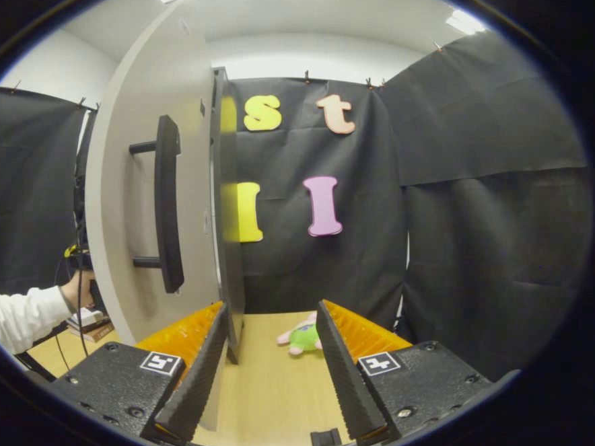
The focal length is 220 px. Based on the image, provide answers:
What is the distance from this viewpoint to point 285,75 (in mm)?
492

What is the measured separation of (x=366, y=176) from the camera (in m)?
0.497

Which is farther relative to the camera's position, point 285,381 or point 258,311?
point 258,311

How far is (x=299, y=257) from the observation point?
499 millimetres

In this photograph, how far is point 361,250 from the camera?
1.680 feet

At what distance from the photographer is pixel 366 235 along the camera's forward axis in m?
0.509

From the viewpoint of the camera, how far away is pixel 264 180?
0.478m

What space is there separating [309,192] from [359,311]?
0.382 meters

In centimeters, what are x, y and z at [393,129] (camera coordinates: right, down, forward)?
(26.2, -27.7, 48.5)

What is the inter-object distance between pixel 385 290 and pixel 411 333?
18.3cm

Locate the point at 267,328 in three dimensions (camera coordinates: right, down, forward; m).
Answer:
(-0.055, 0.247, 0.393)

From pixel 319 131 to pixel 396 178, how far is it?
0.768ft

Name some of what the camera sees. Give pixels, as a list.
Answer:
- white sleeve (7, 317)
- wooden table (276, 391)
- cabinet door (142, 196)

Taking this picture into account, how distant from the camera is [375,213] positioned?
50.5 centimetres

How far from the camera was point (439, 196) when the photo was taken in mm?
403

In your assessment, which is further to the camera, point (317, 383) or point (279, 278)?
point (279, 278)

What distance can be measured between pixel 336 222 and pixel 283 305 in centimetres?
26.6
